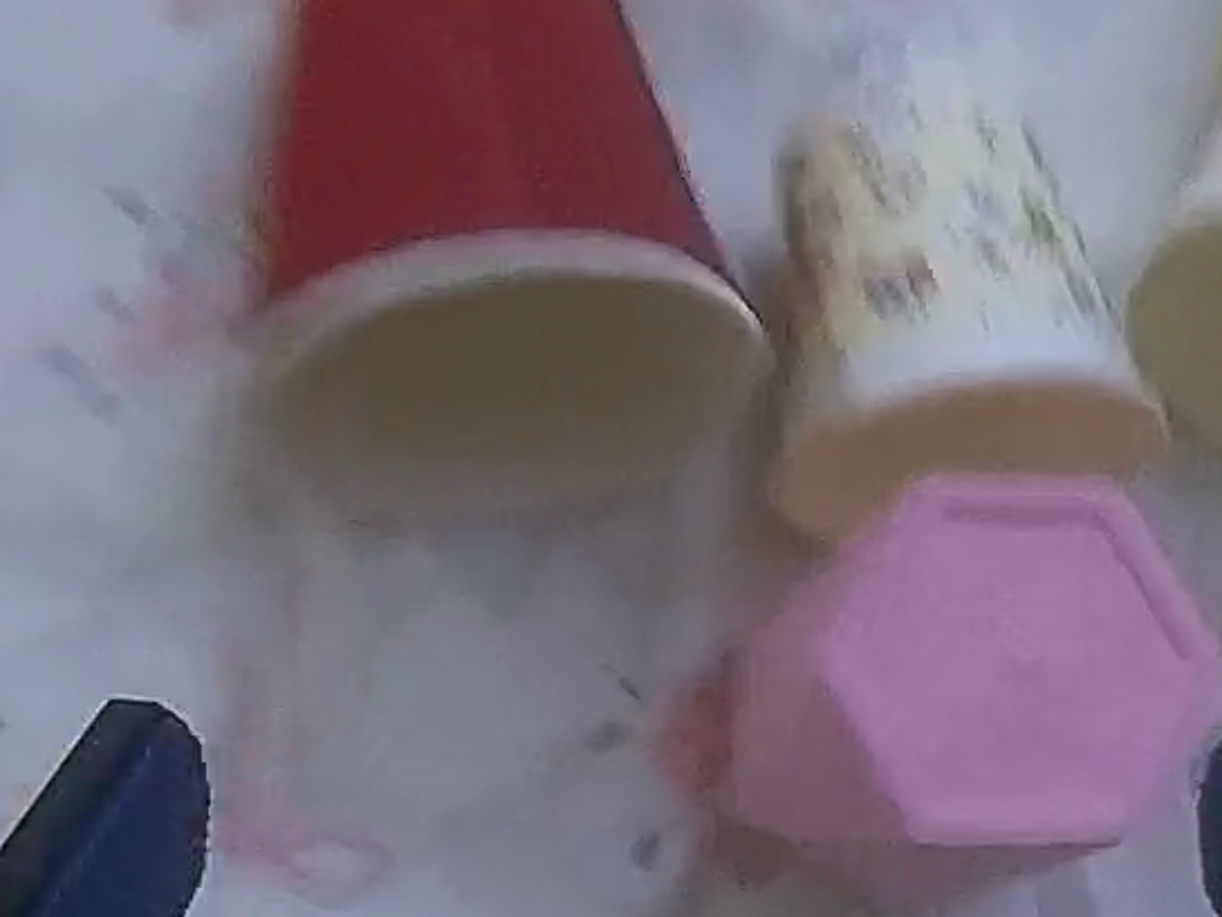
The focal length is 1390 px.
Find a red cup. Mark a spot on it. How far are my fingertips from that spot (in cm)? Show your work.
Where the fingertips would meet: pixel (696, 714), depth ≈ 13.1 cm
Red cup: pixel (510, 317), depth ≈ 20.8 cm
Forward = object depth − fingertip depth = 20.8 − 13.1 = 7.7 cm
Right of the fingertips ≈ -2.8 cm
Down from the fingertips ≈ -4.0 cm
Total distance = √(forward² + right² + down²) = √(7.7² + (-2.8)² + (-4.0)²) = 9.1 cm
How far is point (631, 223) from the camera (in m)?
0.204
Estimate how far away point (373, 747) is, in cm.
24.1
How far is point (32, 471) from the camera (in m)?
0.254
